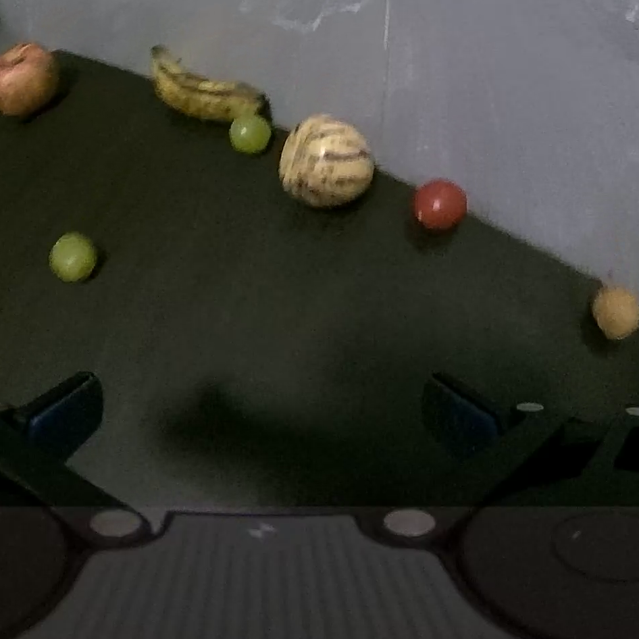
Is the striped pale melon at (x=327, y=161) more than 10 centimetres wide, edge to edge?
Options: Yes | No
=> No
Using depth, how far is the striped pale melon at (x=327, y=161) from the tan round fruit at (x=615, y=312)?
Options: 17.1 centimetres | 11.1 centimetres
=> 17.1 centimetres
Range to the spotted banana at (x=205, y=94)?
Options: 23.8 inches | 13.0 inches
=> 13.0 inches
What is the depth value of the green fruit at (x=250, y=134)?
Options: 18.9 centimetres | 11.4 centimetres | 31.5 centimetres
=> 31.5 centimetres
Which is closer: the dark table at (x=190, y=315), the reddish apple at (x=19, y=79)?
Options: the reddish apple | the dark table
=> the dark table
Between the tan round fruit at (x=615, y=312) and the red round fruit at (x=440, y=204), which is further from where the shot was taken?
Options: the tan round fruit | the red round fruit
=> the red round fruit
